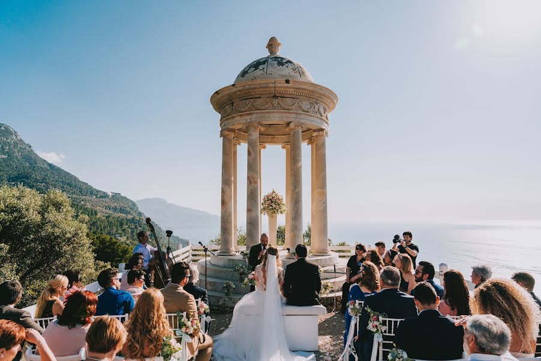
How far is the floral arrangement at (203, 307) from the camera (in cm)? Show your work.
Opposite edges: (201, 300), (201, 315)
True size ≈ 31.7 cm
Size in pixels = 315 − 300 = 15 px
Focal length ≈ 310 px
Depth = focal length × true size ÷ size in pixels = 310 × 31.7 ÷ 15 = 655.1 cm
